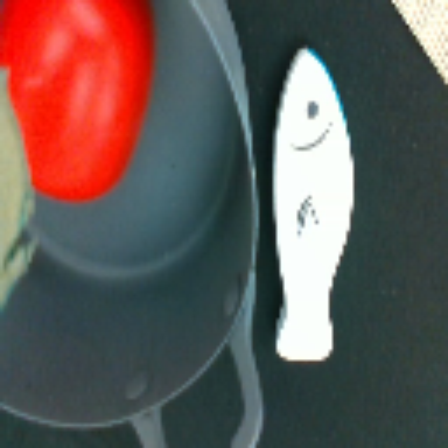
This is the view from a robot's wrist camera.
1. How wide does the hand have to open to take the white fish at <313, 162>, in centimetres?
3 centimetres wide.
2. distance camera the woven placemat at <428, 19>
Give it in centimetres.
It's 16 centimetres away.
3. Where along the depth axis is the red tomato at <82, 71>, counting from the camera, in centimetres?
The red tomato at <82, 71> sits about 15 centimetres away.
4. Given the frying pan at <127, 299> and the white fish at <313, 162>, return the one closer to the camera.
That's the white fish.
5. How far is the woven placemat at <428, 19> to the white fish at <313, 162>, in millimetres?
57 millimetres or so.
